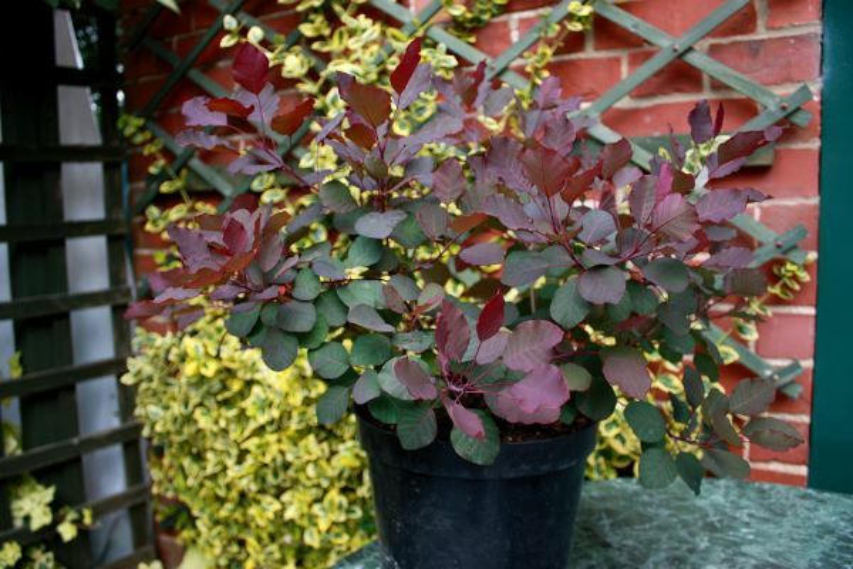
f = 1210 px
Input: Tell me how far it is between the dark red leaf at (452, 332) and the green leaf at (772, 434).
Output: ~0.37 meters.
Input: How far does the camera sit from the surface at (553, 61)?
Output: ~1.82 meters.
Input: Which is at a greater distance from the camera, the brick at (673, 117) or the dark red leaf at (452, 332)?
Output: The brick.
Input: Let me know the depth of the green leaf at (772, 434).
Output: ~1.19 meters.
Input: Depth estimate for the surface at (650, 90), please.
Output: ~1.74 meters.
Input: Depth reading at the purple leaf at (533, 397)?
Output: ~1.02 meters.
Input: Does the surface at (196, 445) lie beyond 1 meter of the camera? Write 1 for yes and 0 for no.
Output: 1
Input: If you stretched a string from the brick at (673, 117) straight to the purple leaf at (533, 397), how long would it be?
Output: ~0.83 meters.
